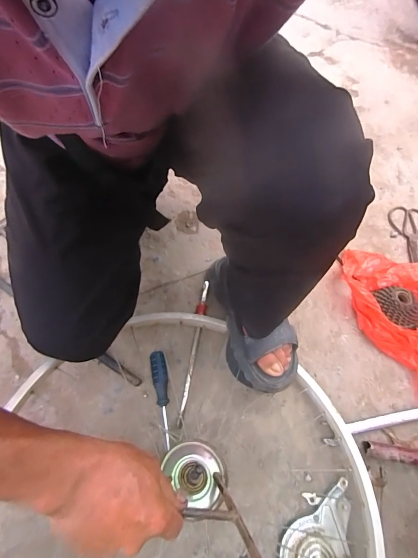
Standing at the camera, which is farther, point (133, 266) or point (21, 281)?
point (133, 266)

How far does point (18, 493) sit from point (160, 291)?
46.7 cm

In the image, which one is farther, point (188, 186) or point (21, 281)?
point (188, 186)

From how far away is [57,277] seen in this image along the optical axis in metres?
0.41

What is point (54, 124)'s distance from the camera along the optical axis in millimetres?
246

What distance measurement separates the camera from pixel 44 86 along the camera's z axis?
8.16 inches

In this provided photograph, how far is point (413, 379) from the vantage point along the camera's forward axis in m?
0.62

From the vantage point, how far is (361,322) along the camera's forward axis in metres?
0.67

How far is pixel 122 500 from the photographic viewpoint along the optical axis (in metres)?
0.27

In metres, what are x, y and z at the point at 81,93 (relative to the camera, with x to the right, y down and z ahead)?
(-0.084, -0.122, 0.211)

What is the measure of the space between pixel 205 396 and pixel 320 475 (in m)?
0.23

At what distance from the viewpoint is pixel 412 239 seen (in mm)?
783

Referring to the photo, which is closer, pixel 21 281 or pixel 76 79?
pixel 76 79

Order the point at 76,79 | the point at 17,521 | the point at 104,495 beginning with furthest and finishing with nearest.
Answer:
the point at 17,521, the point at 104,495, the point at 76,79

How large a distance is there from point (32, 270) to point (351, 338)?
0.59m

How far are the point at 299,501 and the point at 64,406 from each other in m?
0.43

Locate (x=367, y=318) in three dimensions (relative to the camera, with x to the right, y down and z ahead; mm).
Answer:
(325, 80, 661)

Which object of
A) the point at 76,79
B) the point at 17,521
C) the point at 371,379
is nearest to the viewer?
the point at 76,79

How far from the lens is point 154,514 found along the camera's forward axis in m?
0.28

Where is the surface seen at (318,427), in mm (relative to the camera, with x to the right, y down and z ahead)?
(197, 268, 579)

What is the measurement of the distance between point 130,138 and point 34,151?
12.6 centimetres

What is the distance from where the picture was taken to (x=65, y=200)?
0.41 m

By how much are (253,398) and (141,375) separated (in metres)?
0.21
